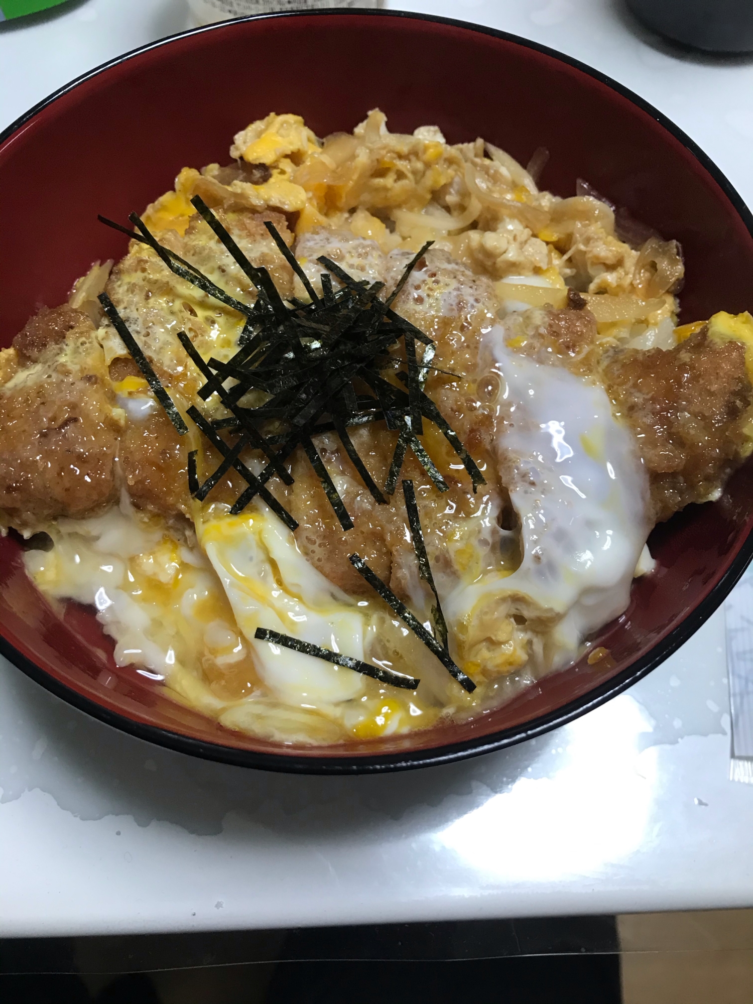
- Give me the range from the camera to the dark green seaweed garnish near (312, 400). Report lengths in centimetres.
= 18.3
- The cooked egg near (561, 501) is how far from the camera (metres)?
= 0.176
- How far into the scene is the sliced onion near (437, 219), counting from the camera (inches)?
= 9.1
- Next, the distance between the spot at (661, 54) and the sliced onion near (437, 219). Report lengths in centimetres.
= 11.3
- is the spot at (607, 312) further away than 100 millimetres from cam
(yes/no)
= Yes.
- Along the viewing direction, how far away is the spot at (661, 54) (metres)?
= 0.286
